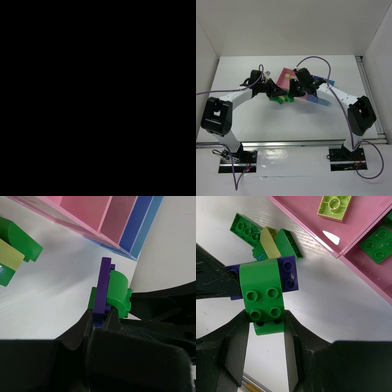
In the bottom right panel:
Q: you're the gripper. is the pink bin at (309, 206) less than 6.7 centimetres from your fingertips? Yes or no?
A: No.
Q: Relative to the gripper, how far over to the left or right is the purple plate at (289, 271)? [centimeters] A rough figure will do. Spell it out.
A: Right by two centimetres.
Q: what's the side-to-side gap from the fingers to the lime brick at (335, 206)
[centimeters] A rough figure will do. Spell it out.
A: Right by eight centimetres.
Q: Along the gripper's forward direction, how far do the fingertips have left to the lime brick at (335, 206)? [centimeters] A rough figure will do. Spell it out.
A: Twelve centimetres.
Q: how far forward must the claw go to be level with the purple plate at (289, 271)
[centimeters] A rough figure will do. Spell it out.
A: Two centimetres.
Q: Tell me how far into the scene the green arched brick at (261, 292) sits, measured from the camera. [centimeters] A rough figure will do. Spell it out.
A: Thirteen centimetres.
